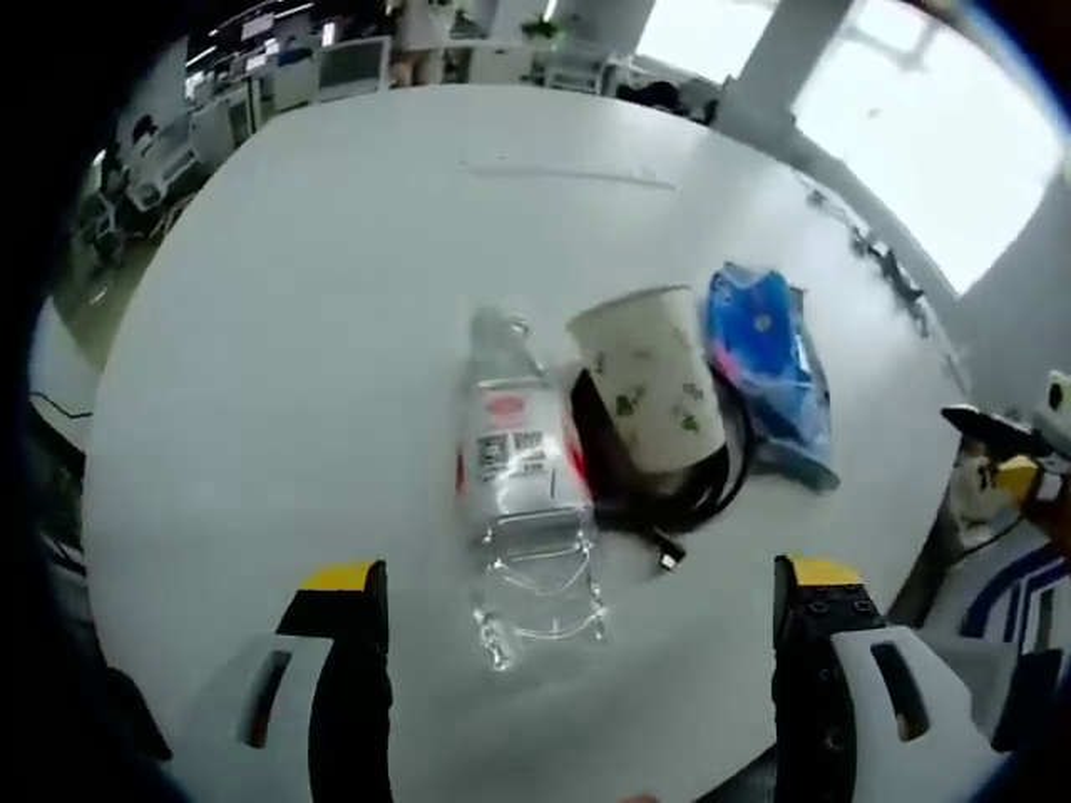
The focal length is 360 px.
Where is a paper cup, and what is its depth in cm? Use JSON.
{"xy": [641, 343], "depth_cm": 14.8}
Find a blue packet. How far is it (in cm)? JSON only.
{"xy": [760, 343], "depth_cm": 23.9}
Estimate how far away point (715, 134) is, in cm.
78.6
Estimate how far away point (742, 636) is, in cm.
16.4
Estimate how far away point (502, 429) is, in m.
0.133
